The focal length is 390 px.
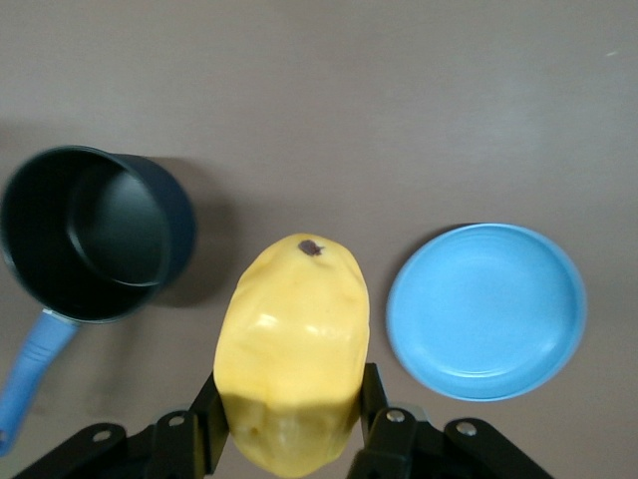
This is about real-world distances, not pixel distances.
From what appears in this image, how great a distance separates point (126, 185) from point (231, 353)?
0.380 m

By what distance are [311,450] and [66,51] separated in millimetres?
480

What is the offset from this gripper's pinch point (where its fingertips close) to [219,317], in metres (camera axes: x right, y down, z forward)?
(-0.110, 0.031, 0.293)

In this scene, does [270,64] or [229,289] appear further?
[229,289]

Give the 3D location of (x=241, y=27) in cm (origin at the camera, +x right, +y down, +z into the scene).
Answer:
(-8.2, -21.9, 39.3)

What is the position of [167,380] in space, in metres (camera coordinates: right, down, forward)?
(-0.192, 0.175, 0.480)

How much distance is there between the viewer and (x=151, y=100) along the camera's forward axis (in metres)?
0.415

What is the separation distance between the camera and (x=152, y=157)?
427 mm

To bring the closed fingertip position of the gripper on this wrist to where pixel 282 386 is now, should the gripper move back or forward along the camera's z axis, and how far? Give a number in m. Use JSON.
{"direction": "back", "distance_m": 0.041}

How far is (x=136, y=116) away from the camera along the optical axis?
419mm

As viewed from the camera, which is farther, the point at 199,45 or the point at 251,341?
the point at 199,45

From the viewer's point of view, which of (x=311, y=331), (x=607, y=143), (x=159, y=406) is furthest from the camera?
(x=159, y=406)

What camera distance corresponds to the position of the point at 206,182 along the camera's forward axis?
427 mm

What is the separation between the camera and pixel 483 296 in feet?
1.376

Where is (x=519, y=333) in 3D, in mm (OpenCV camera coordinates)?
(218, 102, 421)

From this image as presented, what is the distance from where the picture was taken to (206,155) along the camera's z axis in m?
0.421

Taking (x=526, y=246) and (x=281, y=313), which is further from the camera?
(x=526, y=246)

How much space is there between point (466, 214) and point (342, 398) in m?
0.326

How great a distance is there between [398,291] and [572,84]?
268 mm

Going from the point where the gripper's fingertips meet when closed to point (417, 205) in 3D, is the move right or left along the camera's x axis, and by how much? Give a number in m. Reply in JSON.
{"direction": "right", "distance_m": 0.113}

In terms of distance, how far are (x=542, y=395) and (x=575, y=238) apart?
18.5 centimetres

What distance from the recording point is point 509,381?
42.3 cm

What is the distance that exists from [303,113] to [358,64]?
0.074 meters

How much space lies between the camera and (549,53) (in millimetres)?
373

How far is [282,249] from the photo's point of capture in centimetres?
13.3

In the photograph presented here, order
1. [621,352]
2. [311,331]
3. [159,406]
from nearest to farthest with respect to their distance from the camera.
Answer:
[311,331], [621,352], [159,406]

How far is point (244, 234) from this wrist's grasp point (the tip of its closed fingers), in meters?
0.289
